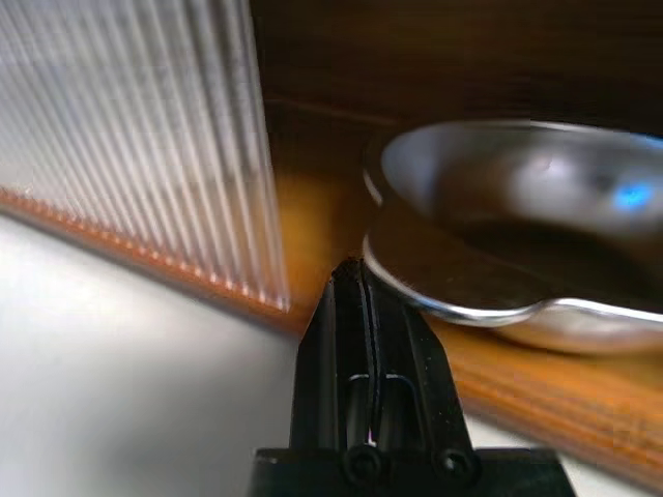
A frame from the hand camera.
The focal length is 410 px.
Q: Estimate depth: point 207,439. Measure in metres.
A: 0.133 metres.
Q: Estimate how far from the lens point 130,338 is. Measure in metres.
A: That's 0.162 metres.
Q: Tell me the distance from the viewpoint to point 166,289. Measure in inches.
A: Its depth is about 6.8 inches.
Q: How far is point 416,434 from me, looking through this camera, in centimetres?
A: Close to 6.6 centimetres.
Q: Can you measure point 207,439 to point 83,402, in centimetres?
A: 5.1 centimetres
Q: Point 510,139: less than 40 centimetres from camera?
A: yes
